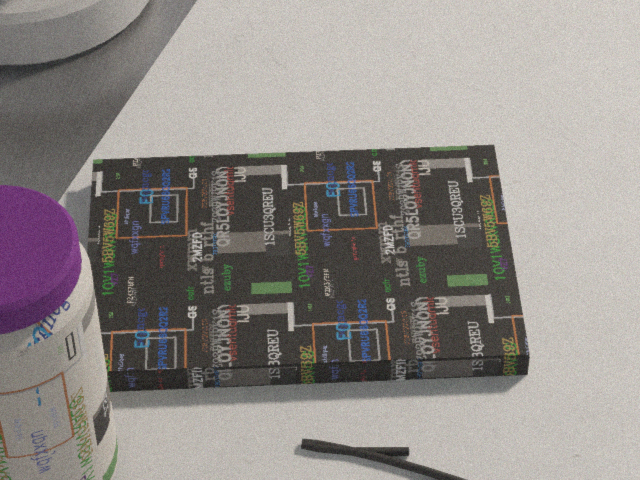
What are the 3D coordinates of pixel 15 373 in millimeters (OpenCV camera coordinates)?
(-111, 49, 632)

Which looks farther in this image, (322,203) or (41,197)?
(322,203)

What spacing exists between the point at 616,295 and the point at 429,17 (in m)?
0.215

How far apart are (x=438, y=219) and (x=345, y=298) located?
66 millimetres

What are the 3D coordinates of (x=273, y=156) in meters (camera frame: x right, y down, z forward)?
(-0.023, -0.040, 0.842)

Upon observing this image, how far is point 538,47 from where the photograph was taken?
917mm

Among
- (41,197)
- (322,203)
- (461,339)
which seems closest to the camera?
(41,197)

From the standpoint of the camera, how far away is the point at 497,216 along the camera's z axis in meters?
0.813

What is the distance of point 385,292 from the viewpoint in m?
0.781

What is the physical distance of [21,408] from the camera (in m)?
0.646

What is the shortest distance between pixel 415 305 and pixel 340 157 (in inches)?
3.98

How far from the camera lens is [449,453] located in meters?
0.735

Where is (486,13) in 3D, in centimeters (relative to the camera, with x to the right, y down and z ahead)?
(9.0, -12.2, 93.6)

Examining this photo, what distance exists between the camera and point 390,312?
0.772 m

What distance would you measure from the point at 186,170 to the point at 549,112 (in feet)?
0.621

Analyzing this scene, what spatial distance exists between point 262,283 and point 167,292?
4.3 cm

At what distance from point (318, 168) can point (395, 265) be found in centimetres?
7.3

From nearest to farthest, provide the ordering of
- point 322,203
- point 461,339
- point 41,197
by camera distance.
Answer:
point 41,197 → point 461,339 → point 322,203

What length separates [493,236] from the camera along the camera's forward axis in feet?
2.638

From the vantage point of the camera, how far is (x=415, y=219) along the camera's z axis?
0.812 m

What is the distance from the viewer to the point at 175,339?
762mm

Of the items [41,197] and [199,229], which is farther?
[199,229]
